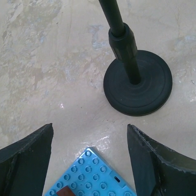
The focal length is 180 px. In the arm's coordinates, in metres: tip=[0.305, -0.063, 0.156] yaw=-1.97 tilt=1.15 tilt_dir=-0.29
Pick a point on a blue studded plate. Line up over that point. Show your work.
Blue studded plate: pixel (92, 175)
Spot straight below the gripper: (115, 140)
Error right in the picture ≈ -0.030 m
Error up in the picture ≈ -0.052 m
Picture right, in the arm's axes = (cos(yaw), sin(yaw)) = (cos(-1.97), sin(-1.97)) = (-0.389, -0.921)
Picture up, in the arm's axes = (-sin(yaw), cos(yaw)) = (0.921, -0.389)
Move = error right · picture right + error up · picture up = -0.030 · (-0.389, -0.921) + (-0.052) · (0.921, -0.389) = (-0.036, 0.048) m
New position = tip + move = (0.305, -0.063) + (-0.036, 0.048) = (0.269, -0.015) m
Distance to move = √((-0.036)² + 0.048²) = 0.060 m
Lined up to begin with (within 0.02 m)? 0.060 ≥ 0.02, so no
